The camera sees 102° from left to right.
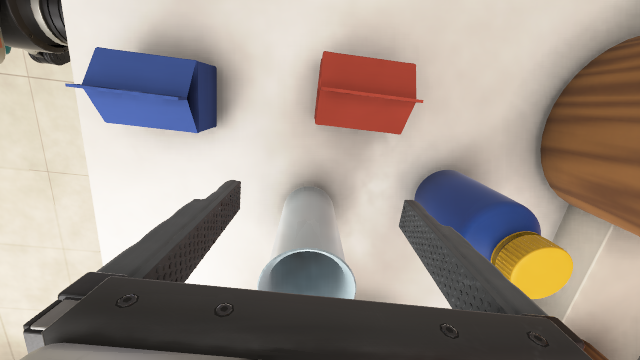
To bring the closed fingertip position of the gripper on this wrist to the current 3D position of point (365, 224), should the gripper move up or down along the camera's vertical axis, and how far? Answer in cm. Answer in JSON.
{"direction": "down", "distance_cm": 3.5}

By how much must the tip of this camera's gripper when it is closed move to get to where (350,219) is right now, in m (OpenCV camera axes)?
(0.035, 0.028, 0.106)

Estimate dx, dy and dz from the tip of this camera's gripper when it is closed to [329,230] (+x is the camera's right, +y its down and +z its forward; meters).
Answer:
(0.006, 0.021, 0.002)

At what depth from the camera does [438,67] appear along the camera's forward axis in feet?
0.865

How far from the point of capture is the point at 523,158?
0.973ft

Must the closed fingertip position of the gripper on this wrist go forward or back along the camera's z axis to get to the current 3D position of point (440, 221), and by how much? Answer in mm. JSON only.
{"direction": "forward", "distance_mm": 34}

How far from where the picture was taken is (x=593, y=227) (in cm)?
28.8

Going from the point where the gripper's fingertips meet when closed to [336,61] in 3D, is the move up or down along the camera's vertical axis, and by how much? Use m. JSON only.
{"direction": "up", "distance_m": 0.115}

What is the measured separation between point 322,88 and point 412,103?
0.076 meters

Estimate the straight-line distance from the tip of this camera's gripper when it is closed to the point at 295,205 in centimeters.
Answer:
4.9

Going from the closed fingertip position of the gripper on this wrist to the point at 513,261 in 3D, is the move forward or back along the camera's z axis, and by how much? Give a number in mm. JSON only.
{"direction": "back", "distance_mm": 34}

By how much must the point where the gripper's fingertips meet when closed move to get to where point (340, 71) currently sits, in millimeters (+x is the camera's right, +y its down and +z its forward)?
(15, -106, 1)

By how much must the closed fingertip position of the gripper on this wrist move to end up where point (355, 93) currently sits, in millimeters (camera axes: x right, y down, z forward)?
(25, -83, -15)

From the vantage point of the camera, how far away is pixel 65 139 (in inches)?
44.37

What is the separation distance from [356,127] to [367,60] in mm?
55

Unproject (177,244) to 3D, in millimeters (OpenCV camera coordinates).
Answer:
(-61, 28, 111)

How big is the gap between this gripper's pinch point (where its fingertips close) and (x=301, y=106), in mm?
117

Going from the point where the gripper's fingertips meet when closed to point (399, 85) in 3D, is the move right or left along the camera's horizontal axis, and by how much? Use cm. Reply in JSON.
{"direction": "right", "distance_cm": 6.3}

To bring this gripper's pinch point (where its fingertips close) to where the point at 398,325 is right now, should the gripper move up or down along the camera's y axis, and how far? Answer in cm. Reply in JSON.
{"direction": "down", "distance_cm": 1.9}

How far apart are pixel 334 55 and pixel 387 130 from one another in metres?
0.078
